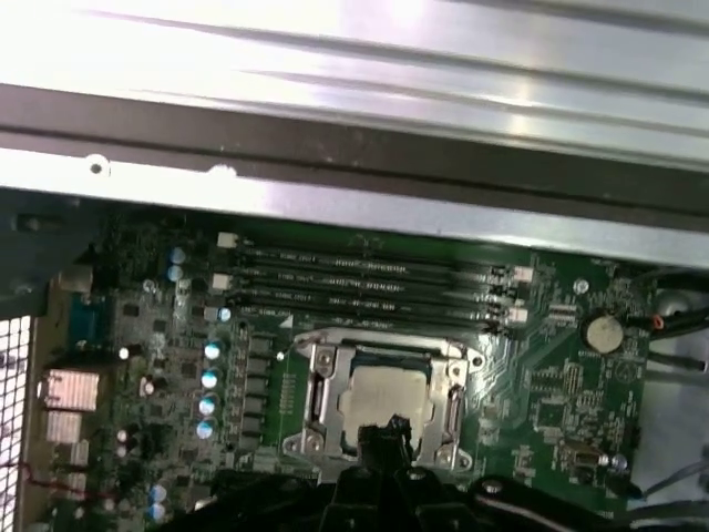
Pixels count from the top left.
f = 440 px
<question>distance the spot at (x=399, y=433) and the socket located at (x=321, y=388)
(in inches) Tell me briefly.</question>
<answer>Somewhere around 3.6 inches.</answer>
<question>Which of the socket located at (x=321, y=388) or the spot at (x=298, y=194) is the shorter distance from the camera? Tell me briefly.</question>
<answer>the spot at (x=298, y=194)</answer>
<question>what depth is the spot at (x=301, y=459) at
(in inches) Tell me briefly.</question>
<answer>9.3 inches from the camera.</answer>
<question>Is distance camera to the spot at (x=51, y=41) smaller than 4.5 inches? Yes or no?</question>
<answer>No.</answer>
